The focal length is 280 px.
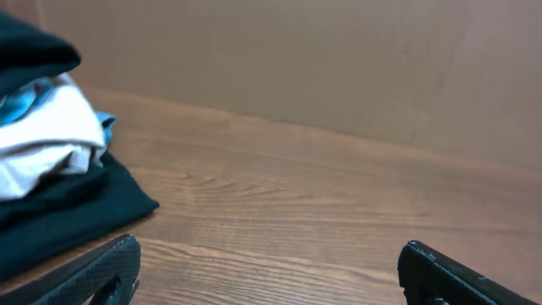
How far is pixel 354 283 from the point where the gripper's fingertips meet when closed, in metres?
0.239

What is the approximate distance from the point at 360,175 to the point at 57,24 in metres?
0.651

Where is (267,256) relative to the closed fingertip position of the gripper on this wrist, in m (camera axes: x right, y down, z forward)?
(-0.005, 0.079, 0.204)

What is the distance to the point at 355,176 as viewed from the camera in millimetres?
483

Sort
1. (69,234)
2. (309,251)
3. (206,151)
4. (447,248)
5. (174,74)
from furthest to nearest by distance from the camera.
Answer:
1. (174,74)
2. (206,151)
3. (447,248)
4. (309,251)
5. (69,234)

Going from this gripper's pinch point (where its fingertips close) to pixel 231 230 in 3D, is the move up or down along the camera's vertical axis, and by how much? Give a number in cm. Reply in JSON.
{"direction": "down", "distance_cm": 5.6}

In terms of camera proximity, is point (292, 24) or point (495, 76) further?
point (495, 76)

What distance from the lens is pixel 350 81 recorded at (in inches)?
23.14

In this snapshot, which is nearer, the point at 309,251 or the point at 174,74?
the point at 309,251

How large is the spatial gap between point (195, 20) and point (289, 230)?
17.19 inches

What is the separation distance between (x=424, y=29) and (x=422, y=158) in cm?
26.7

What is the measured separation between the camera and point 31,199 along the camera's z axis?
23.6 centimetres

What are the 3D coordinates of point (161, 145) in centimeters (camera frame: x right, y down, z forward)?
(-18.1, -1.3, 44.7)

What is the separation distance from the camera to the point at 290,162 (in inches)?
18.92

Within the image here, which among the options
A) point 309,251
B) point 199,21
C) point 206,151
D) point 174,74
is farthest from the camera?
point 174,74

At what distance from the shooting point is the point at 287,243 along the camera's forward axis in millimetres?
321

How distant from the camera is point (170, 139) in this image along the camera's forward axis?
1.546 feet

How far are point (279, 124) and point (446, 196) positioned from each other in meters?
0.348

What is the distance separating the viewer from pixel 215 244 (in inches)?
11.80

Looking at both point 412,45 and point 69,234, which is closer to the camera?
point 69,234

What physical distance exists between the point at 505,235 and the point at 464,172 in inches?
7.69

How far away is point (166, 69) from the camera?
22.64 inches

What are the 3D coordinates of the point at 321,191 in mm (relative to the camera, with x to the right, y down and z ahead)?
(75, 58, 425)

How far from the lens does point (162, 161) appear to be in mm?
411

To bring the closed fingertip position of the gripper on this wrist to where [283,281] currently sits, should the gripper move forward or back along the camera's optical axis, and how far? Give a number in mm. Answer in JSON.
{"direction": "forward", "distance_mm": 182}

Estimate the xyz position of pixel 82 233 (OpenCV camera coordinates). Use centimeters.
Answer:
(-18.4, 7.8, 26.4)

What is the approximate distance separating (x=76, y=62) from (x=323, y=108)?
45.4 cm
